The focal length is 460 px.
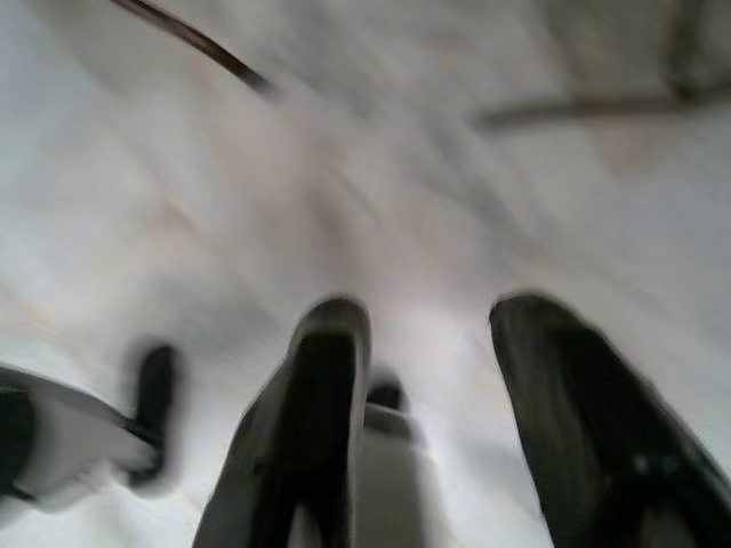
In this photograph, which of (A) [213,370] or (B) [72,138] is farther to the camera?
(B) [72,138]

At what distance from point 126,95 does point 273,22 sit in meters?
0.28

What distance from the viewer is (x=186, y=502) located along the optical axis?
2.052ft

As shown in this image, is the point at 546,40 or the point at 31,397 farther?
the point at 546,40

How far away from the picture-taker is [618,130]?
74.2 cm

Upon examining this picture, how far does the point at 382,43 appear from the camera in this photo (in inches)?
29.42

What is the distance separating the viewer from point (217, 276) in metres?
0.66

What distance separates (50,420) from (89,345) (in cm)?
34.1

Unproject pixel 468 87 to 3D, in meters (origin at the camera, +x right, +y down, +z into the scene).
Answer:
(0.165, -0.289, 0.736)

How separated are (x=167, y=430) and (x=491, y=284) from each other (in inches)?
17.27

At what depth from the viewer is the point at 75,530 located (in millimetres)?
635

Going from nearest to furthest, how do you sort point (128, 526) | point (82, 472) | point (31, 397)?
point (31, 397) < point (82, 472) < point (128, 526)

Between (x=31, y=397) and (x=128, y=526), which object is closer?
(x=31, y=397)

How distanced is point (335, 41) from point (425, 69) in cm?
15.1

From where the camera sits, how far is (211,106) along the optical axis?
73.2 cm

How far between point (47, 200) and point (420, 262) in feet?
2.04

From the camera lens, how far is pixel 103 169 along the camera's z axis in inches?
29.85

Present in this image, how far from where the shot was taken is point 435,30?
2.495 feet

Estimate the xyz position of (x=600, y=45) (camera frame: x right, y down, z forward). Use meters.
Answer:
(0.389, -0.371, 0.764)

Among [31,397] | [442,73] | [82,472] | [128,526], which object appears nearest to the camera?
[31,397]

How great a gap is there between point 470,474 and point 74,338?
0.59 metres

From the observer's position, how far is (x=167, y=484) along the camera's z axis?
642mm

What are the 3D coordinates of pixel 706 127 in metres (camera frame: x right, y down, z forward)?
(0.555, -0.230, 0.751)
